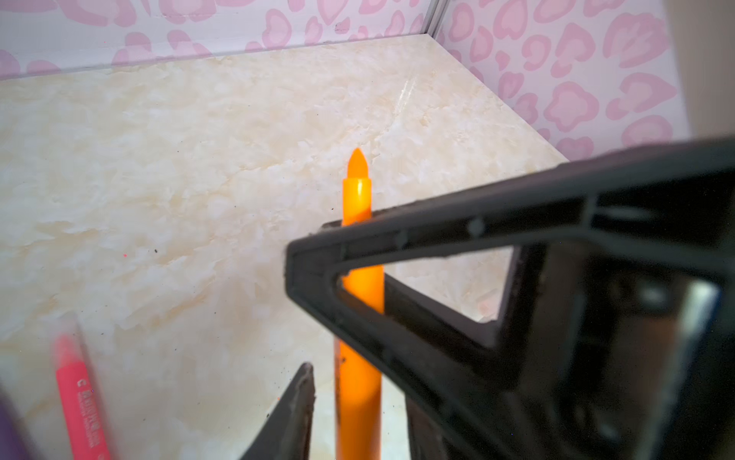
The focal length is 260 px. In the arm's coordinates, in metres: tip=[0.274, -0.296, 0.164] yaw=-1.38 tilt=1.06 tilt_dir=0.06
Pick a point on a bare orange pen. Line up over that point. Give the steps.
Bare orange pen: at (358, 184)
Where the gripper would land: (355, 378)
Gap right in the picture ≈ -0.009 m
Gap up in the picture ≈ 0.051 m
Picture right, in the arm's axes = (cos(yaw), sin(yaw)) = (cos(-1.38), sin(-1.38)) = (0.190, -0.982)
Picture up, in the arm's axes = (-sin(yaw), cos(yaw)) = (0.982, 0.190)
Move = gap right * picture right + gap up * picture up = -0.009 * (0.190, -0.982) + 0.051 * (0.982, 0.190) = (0.048, 0.019) m
Goal = tip + move = (0.274, -0.296) + (0.048, 0.019) = (0.322, -0.277) m
Distance to move = sqrt(0.048^2 + 0.019^2) = 0.052 m
Lined up already (within 0.02 m)? 0.052 >= 0.02, so no
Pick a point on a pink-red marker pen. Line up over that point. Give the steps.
Pink-red marker pen: at (72, 377)
Where the gripper would land: (355, 378)
Gap right in the picture ≈ -0.175 m
Gap up in the picture ≈ 0.011 m
Picture right, in the arm's axes = (cos(yaw), sin(yaw)) = (cos(-1.38), sin(-1.38)) = (0.190, -0.982)
Picture up, in the arm's axes = (-sin(yaw), cos(yaw)) = (0.982, 0.190)
Move = gap right * picture right + gap up * picture up = -0.175 * (0.190, -0.982) + 0.011 * (0.982, 0.190) = (-0.022, 0.174) m
Goal = tip + move = (0.274, -0.296) + (-0.022, 0.174) = (0.252, -0.122) m
Distance to move = sqrt((-0.022)^2 + 0.174^2) = 0.175 m
Lined up already (within 0.02 m)? 0.175 >= 0.02, so no
